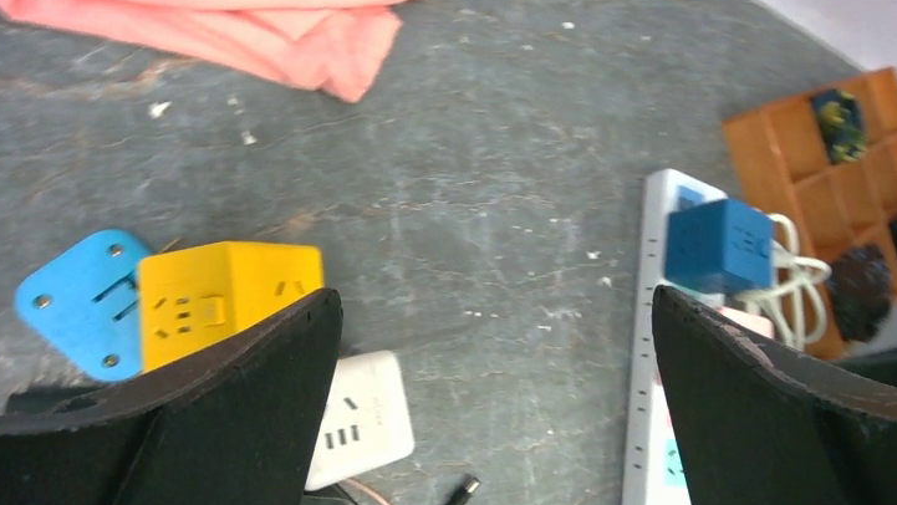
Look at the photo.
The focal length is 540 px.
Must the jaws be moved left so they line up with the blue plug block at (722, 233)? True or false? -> False.
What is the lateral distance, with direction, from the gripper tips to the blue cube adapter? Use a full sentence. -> Lining my fingers up with the blue cube adapter takes a sideways move of 199 millimetres left.
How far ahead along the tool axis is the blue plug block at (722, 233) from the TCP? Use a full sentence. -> The forward distance from the fingertips along the tool axis to the blue plug block at (722, 233) is 169 millimetres.
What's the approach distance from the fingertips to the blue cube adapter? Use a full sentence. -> Along where the gripper points, the separation between its tips and the blue cube adapter is 57 millimetres.
